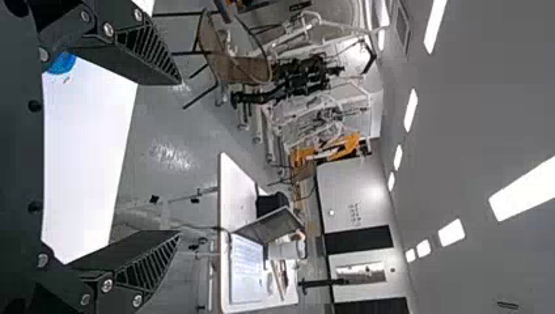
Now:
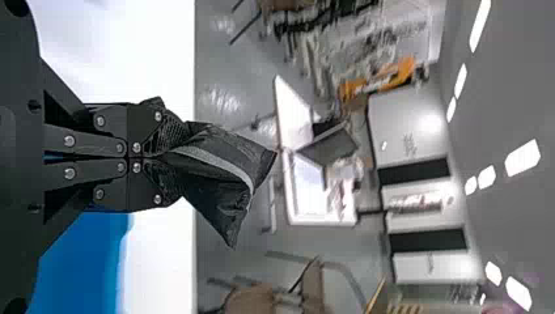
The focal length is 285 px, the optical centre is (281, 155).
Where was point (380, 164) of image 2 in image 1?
[327, 231]
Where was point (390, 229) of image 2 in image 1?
[336, 300]
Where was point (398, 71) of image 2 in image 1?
[344, 144]
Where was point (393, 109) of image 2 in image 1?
[340, 178]
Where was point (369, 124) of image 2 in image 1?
[318, 191]
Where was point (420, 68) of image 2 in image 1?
[364, 143]
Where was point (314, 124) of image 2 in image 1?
[259, 198]
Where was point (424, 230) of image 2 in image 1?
[369, 302]
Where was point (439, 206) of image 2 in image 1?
[382, 275]
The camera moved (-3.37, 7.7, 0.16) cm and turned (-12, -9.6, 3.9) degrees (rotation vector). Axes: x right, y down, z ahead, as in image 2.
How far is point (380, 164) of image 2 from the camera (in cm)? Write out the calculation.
Same point in image 1: (327, 231)
Lens distortion: small
Corrected for the turn = (327, 231) rotated by (12, 9.6, -3.9) degrees = (379, 166)
Parallax in y = 166 − 164 = 2 px, too small to triangulate
Estimated depth ≈ 753.6 cm
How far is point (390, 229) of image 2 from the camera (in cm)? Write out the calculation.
Same point in image 1: (336, 300)
Lens distortion: small
Corrected for the turn = (336, 300) rotated by (12, 9.6, -3.9) degrees = (389, 231)
Parallax in y = 231 − 229 = 2 px, too small to triangulate
Estimated depth ≈ 727.1 cm
